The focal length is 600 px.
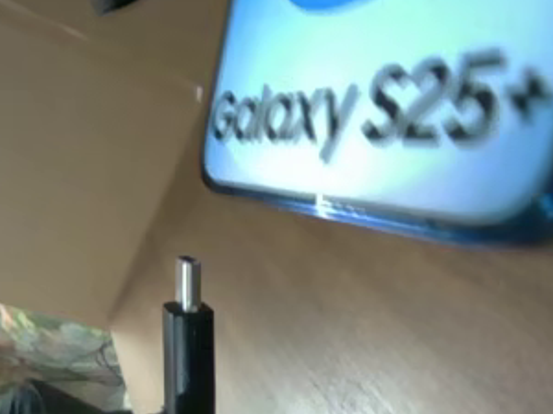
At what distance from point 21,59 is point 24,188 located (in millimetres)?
175

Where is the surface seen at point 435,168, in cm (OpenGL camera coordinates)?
(1.6, 0.4, -6.3)

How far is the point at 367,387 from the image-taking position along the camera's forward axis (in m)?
0.424

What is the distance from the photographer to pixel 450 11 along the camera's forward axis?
65mm

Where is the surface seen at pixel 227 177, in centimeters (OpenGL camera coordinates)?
(-0.9, 0.5, -10.1)

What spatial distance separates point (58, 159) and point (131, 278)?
0.206 meters

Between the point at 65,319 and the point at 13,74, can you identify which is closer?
the point at 13,74

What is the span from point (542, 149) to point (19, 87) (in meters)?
0.799

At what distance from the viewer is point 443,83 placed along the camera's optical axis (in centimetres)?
6.4

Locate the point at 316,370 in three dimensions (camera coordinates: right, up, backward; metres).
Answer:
(0.030, -0.129, -0.472)

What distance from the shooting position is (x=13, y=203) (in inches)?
31.37

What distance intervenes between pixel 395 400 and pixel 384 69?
36.4cm

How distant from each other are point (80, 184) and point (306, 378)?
491 millimetres

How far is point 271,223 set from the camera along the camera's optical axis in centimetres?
59.7

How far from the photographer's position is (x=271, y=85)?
0.310ft

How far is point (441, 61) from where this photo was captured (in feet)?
0.213

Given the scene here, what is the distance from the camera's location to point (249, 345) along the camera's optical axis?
1.832 feet

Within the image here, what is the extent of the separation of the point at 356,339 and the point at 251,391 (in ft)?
0.442

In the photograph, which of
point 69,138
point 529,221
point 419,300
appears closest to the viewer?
point 529,221

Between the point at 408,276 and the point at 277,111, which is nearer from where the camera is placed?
the point at 277,111

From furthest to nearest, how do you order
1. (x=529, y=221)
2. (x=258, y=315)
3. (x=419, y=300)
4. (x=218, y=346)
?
1. (x=218, y=346)
2. (x=258, y=315)
3. (x=419, y=300)
4. (x=529, y=221)

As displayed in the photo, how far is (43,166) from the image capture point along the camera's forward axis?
0.797 m

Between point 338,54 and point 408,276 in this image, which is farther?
point 408,276
